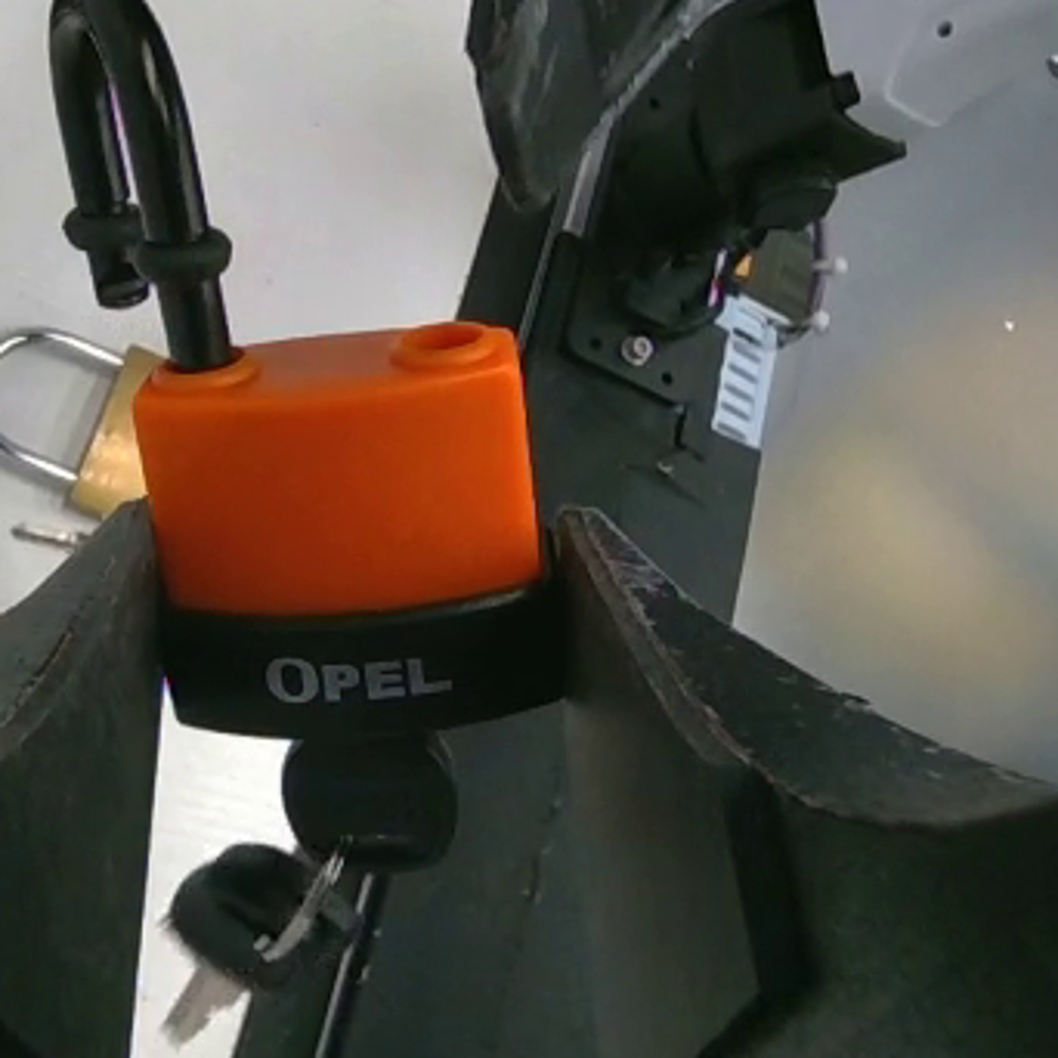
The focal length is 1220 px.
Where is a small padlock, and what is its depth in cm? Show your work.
Position in the image: (112, 465)
Endpoints: (51, 483), (71, 336)
Apparent size = √((71 - 51)² + (483 - 336)²) = 148 px
Real size ≈ 5.8 cm
Distance = focal length · real size / apparent size = 1220 · 5.8 / 148 = 47.8 cm
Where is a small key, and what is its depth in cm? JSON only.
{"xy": [258, 914], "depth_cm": 15.5}
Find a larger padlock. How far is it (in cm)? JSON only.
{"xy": [354, 567], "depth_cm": 13.1}
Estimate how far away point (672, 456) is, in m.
0.560
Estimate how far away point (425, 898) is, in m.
0.463
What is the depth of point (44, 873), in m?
0.083
